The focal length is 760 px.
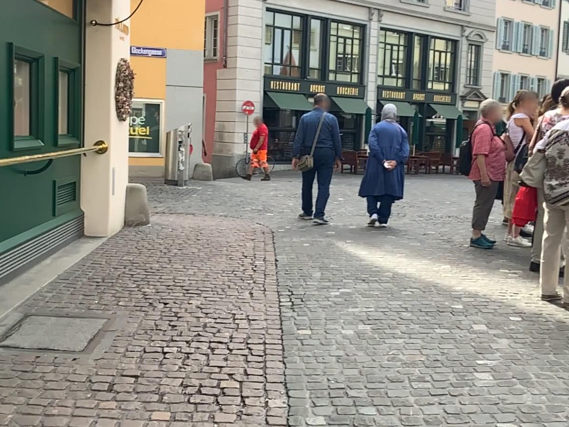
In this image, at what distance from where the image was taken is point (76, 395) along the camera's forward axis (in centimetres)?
358

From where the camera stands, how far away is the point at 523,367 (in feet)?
13.5

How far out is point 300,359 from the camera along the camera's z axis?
4.30 meters

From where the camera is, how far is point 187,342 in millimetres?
4497

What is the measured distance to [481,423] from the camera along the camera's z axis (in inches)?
132

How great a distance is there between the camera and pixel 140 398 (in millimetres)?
3586

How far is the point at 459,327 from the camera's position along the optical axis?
486cm
